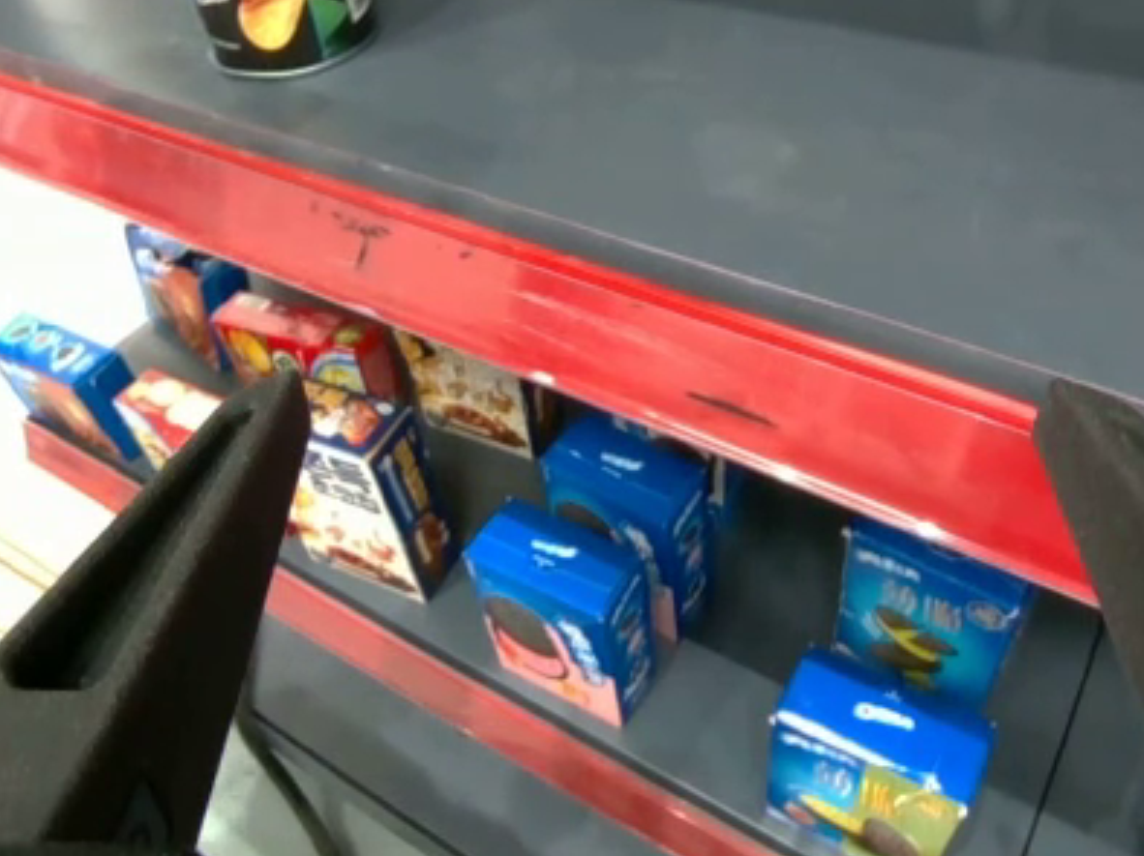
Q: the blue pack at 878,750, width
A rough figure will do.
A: 10 centimeters
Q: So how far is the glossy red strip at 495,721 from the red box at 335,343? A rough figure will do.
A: 30 centimeters
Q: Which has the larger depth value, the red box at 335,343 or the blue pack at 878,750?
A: The red box
